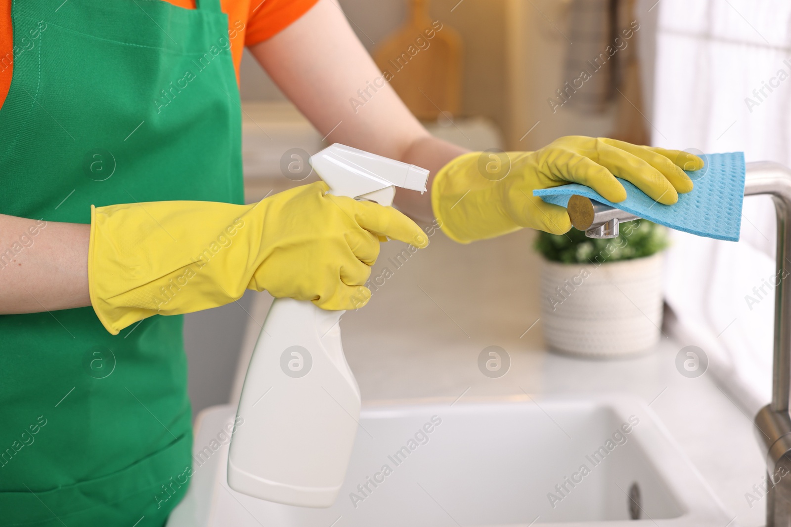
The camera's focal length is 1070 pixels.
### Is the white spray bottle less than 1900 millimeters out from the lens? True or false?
True.

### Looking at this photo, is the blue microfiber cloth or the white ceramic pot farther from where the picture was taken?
white ceramic pot

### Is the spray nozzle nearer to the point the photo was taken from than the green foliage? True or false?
True.

